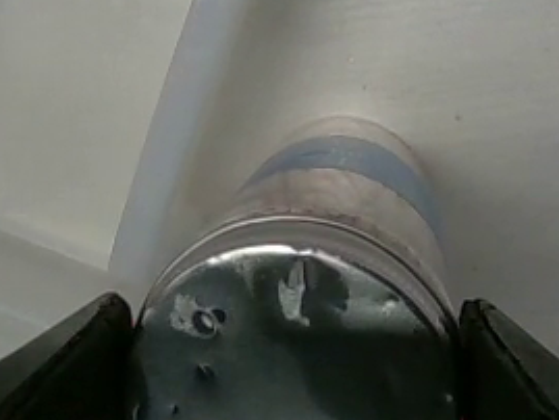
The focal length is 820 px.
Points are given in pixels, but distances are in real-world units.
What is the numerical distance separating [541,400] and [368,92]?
0.597 ft

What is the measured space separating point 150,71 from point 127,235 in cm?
8.3

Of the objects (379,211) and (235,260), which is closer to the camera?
(235,260)

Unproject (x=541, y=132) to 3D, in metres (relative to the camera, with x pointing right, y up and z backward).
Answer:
(0.085, 0.025, -0.260)

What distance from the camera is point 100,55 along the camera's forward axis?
0.272 meters

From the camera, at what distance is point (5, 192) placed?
287 mm

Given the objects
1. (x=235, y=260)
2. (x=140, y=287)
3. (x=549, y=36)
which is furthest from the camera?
(x=549, y=36)

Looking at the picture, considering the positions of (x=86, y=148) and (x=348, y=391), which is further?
(x=86, y=148)

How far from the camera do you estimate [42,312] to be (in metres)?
0.289

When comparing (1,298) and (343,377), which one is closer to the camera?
(343,377)

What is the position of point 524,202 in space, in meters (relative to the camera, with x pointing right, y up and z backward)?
(0.082, 0.002, -0.266)

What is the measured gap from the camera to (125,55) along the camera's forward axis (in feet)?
0.887

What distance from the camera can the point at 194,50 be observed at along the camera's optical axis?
0.192 m

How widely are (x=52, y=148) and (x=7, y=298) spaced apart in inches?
2.15

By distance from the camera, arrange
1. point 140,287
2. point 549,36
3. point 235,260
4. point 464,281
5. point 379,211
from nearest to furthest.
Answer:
point 235,260, point 379,211, point 140,287, point 549,36, point 464,281

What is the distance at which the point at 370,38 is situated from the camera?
26.1 cm

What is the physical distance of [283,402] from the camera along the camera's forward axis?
0.129 meters

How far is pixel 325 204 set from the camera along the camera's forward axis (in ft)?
0.510

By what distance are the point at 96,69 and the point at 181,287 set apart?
16.2 centimetres

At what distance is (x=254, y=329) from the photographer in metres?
0.128

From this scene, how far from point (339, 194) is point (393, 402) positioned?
5.1cm

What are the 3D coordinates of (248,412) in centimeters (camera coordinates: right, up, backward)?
(-0.5, -3.2, -13.0)

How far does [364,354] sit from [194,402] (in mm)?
29
